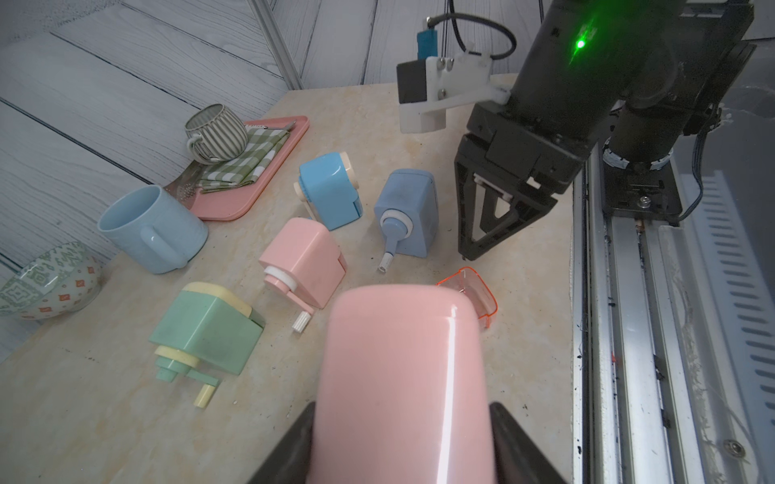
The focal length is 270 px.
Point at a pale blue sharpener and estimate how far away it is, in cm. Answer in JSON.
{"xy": [407, 204], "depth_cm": 27.3}
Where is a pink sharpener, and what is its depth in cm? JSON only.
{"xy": [302, 259], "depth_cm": 26.3}
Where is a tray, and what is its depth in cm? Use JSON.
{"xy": [219, 205], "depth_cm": 46.7}
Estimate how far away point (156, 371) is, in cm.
30.2
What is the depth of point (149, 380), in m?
0.297
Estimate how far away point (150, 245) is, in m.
0.353
